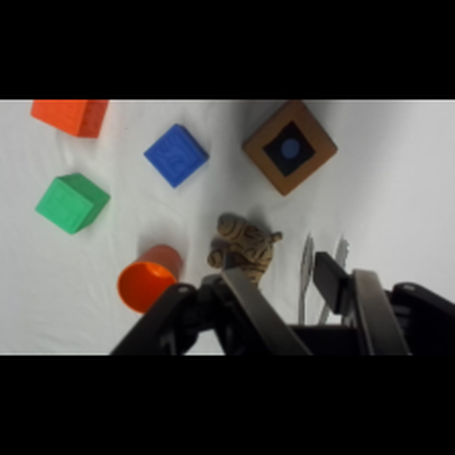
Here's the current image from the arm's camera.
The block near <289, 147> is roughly 88 mm across.
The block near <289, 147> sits 313 mm from the camera.
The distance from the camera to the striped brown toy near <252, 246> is 324 mm.
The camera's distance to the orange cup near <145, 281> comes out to 382 mm.
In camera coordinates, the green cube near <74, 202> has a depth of 322 mm.
